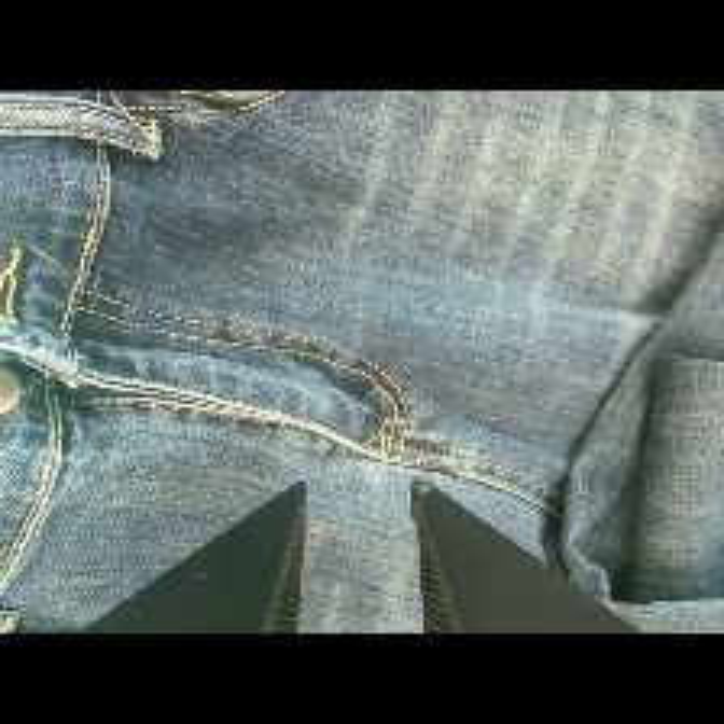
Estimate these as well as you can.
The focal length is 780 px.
> How much distance lies between point x=437, y=460 and point x=172, y=227, point to point in centimeters? Format: JSON
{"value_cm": 13.0}
> depth of point x=172, y=227
Use centimeters. Format: JSON
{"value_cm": 24.5}
> Give me the range from the camera to point x=263, y=189. Use centimeters. Format: JSON
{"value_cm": 25.9}
> Point x=593, y=492 — depth in centimeters? Format: JSON
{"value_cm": 32.6}
> Estimate depth: point x=696, y=156. Use centimeters. Format: JSON
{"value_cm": 32.8}
> Determine whether point x=437, y=460 or point x=137, y=567 is closer to the camera. Format: JSON
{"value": "point x=137, y=567"}
